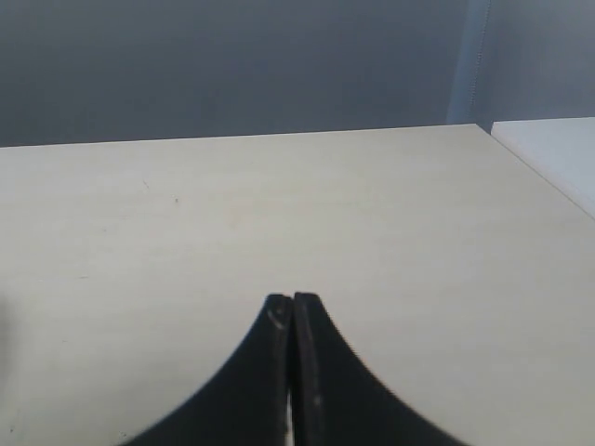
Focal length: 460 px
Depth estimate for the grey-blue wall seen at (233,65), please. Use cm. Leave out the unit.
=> 87.9
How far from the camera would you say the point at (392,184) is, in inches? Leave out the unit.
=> 20.4
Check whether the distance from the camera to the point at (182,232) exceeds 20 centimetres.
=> Yes.
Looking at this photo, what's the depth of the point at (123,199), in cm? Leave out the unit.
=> 49.5
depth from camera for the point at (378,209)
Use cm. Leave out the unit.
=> 47.5
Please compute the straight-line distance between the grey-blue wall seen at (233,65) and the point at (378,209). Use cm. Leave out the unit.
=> 52.8
